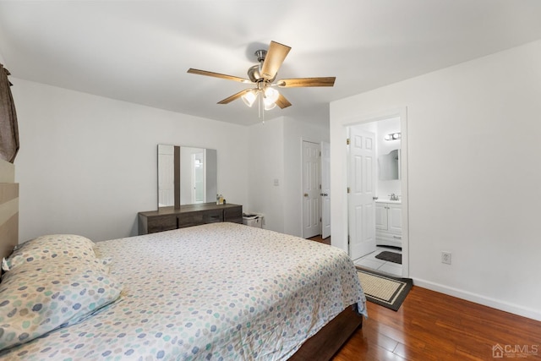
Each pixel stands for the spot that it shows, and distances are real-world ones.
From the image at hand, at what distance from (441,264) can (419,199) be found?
70cm

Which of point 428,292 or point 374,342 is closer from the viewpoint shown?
point 374,342

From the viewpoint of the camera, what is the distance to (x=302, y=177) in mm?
4281

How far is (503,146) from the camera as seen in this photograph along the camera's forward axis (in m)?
2.01

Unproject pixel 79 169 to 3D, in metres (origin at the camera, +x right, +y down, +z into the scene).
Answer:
(-2.38, -0.14, 2.75)

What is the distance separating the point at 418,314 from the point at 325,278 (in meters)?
1.22

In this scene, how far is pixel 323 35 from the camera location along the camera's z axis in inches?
67.0

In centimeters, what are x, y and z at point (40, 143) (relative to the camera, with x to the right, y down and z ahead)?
(-261, -42, 251)

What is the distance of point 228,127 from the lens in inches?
169

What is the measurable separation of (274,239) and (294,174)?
2278 millimetres

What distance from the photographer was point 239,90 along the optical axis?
2.73 meters

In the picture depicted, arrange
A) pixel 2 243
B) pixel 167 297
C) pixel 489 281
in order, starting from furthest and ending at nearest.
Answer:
1. pixel 489 281
2. pixel 2 243
3. pixel 167 297

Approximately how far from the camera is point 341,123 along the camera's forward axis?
10.2 feet

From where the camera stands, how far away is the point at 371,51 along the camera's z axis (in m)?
1.95

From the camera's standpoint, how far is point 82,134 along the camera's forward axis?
278cm

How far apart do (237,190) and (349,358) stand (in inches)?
130

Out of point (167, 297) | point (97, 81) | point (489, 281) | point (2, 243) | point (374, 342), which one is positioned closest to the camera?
point (167, 297)

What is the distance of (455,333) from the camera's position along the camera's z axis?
174cm

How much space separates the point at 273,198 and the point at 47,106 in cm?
327

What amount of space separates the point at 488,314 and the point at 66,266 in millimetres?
3130

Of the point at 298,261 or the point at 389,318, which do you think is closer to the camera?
the point at 298,261

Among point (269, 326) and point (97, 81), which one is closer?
point (269, 326)

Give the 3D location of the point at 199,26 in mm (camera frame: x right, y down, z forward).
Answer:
(-513, -1118, 1608)
